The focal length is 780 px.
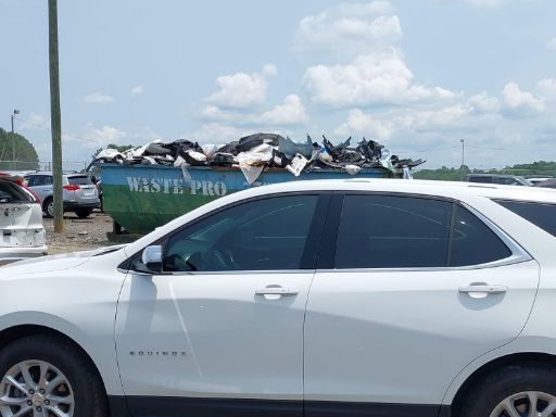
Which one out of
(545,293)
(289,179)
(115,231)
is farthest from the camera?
(115,231)

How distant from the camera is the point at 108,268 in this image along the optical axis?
4899 millimetres

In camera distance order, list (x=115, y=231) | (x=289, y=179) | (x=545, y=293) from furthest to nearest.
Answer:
(x=115, y=231)
(x=289, y=179)
(x=545, y=293)

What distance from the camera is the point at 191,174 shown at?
1630 cm

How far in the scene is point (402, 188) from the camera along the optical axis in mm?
4728

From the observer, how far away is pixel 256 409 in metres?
4.55

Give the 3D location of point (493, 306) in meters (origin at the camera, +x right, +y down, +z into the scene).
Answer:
(1.20, 0.54, 4.24)

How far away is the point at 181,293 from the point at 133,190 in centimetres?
1247

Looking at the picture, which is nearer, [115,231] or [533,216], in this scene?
[533,216]

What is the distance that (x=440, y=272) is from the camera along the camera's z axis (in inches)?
173

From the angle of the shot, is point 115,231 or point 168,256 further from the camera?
point 115,231

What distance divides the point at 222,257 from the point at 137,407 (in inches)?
41.2

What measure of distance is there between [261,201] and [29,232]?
21.4 feet

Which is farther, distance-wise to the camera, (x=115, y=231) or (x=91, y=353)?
(x=115, y=231)

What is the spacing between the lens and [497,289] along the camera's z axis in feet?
14.0

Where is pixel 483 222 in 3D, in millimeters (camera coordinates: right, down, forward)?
(1206, 79, 4510)

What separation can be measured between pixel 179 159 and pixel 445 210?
1247 centimetres

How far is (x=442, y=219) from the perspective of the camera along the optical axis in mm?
4574

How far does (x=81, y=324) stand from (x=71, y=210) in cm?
2298

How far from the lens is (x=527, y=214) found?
449 centimetres

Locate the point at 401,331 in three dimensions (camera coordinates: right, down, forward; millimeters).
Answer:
(692, 692, 4315)

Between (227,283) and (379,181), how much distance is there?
1146 millimetres

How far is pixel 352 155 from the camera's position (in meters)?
16.2
